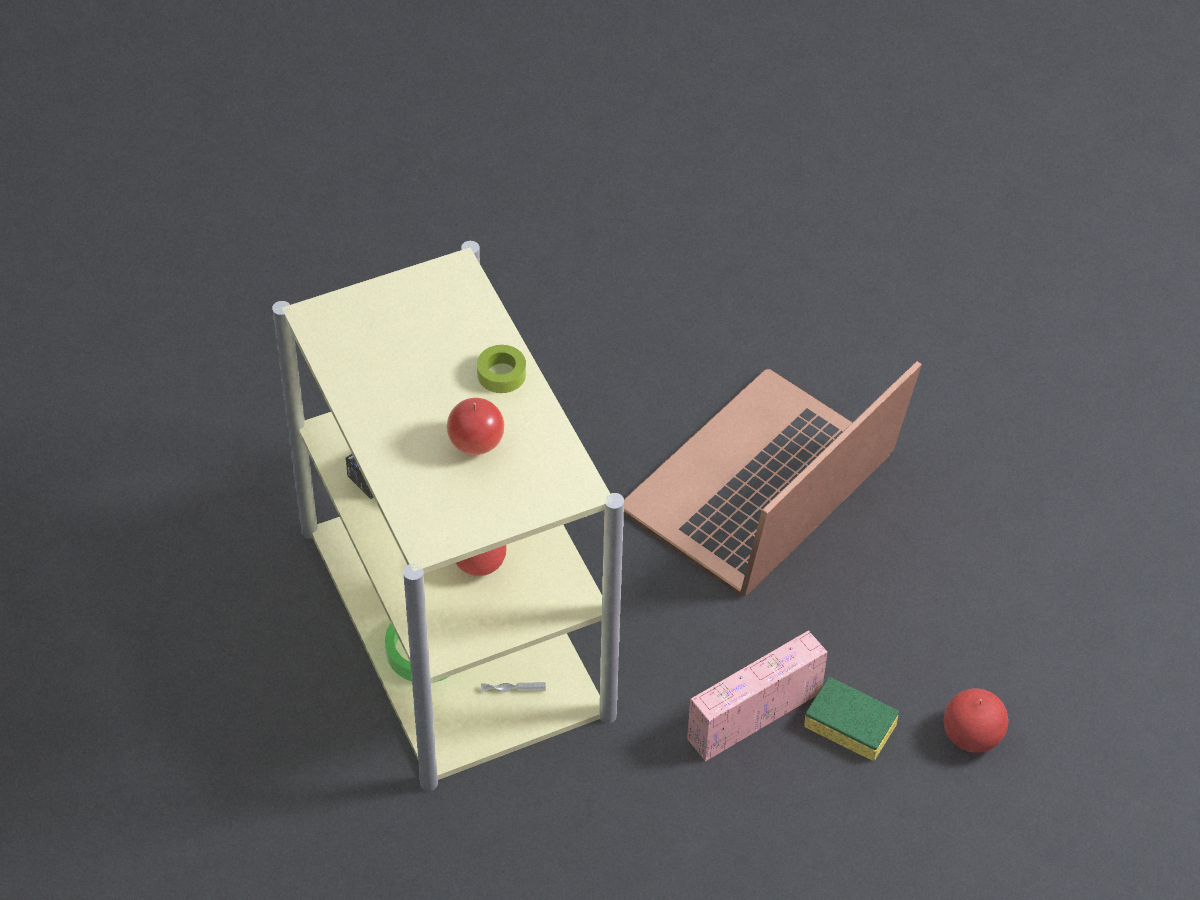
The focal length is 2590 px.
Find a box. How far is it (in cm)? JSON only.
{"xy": [756, 695], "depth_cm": 303.1}
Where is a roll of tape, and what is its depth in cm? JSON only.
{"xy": [501, 380], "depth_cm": 285.1}
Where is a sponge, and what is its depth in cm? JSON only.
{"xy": [851, 718], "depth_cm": 307.7}
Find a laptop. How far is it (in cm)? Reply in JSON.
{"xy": [755, 466], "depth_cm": 333.3}
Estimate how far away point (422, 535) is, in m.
2.74
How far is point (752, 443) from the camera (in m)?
3.36
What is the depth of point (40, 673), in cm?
313.8
